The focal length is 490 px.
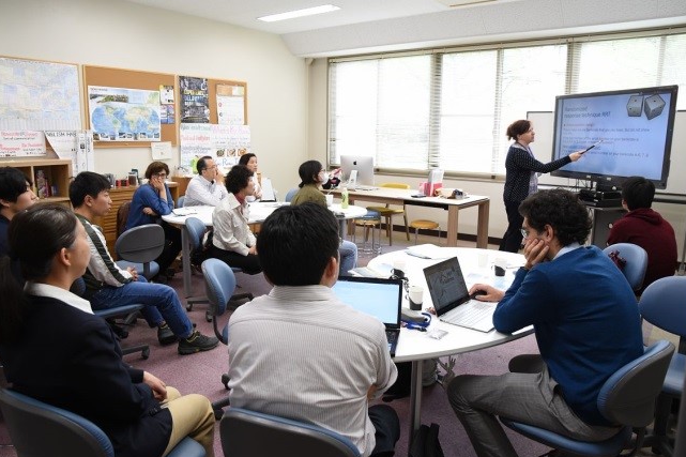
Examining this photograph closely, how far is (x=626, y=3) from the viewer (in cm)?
500

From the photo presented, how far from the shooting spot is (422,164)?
7.29 m

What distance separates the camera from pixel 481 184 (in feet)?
22.1

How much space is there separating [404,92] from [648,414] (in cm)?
622

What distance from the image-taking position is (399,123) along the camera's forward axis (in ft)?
24.2

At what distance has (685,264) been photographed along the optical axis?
5.22 metres

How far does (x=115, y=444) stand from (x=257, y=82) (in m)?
6.59

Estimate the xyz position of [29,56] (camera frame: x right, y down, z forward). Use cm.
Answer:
(-313, -172, 487)

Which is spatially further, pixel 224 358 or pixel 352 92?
pixel 352 92

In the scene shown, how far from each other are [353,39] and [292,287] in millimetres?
6340

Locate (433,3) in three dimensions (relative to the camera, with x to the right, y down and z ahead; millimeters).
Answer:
(1067, -2637, 5746)

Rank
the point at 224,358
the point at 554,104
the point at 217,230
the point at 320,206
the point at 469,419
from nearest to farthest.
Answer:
the point at 320,206 < the point at 469,419 < the point at 224,358 < the point at 217,230 < the point at 554,104

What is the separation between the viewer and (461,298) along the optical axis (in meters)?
2.29

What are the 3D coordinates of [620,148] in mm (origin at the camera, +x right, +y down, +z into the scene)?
(2848, -825, 5045)

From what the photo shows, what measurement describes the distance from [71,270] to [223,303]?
105 centimetres

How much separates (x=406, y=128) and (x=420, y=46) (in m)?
1.17

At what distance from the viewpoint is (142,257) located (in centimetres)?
355

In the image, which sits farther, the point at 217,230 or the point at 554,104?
the point at 554,104

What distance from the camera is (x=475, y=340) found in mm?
1879

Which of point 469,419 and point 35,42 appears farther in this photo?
point 35,42

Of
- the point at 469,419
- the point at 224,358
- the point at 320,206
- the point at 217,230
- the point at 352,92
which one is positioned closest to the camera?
the point at 320,206

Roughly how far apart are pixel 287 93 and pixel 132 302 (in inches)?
219

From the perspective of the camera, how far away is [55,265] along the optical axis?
147 centimetres
